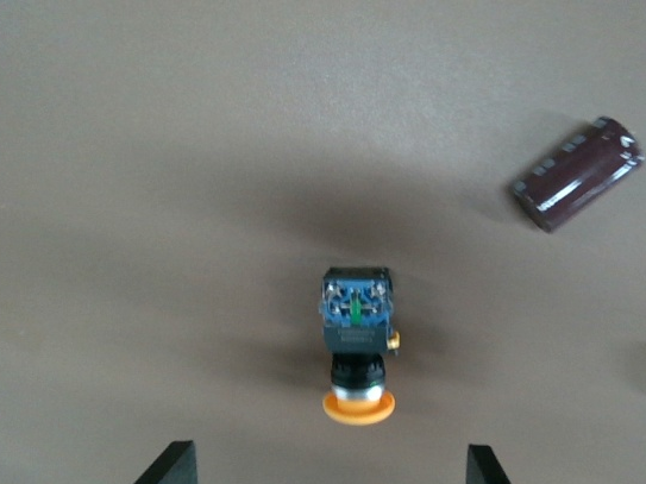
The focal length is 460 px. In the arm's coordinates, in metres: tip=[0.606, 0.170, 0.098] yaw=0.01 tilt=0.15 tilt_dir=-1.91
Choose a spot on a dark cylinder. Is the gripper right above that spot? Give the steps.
Dark cylinder: at (602, 154)
Spot straight below the gripper: (350, 367)
Error right in the picture ≈ 0.115 m
Error up in the picture ≈ 0.104 m
Picture right, in the arm's axes = (cos(yaw), sin(yaw)) = (cos(0.01), sin(0.01)) = (1.000, 0.010)
Picture up, in the arm's axes = (-sin(yaw), cos(yaw)) = (-0.010, 1.000)
Move = error right · picture right + error up · picture up = 0.115 · (1.000, 0.010) + 0.104 · (-0.010, 1.000) = (0.114, 0.105) m
New position = tip + move = (0.606, 0.170) + (0.114, 0.105) = (0.720, 0.275) m
Length of the move = √(0.114² + 0.105²) = 0.155 m
Lined up (within 0.02 m)? 0.155 ≥ 0.02, so no
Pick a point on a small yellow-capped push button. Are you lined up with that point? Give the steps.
Small yellow-capped push button: at (356, 413)
Spot straight below the gripper: (350, 367)
Error right in the picture ≈ 0.003 m
Error up in the picture ≈ -0.026 m
Picture right, in the arm's axes = (cos(yaw), sin(yaw)) = (cos(0.01), sin(0.01)) = (1.000, 0.010)
Picture up, in the arm's axes = (-sin(yaw), cos(yaw)) = (-0.010, 1.000)
Move = error right · picture right + error up · picture up = 0.003 · (1.000, 0.010) + (-0.026) · (-0.010, 1.000) = (0.003, -0.026) m
New position = tip + move = (0.606, 0.170) + (0.003, -0.026) = (0.609, 0.144) m
Length of the move = √(0.003² + (-0.026)²) = 0.026 m
Lined up (within 0.02 m)? 0.026 ≥ 0.02, so no
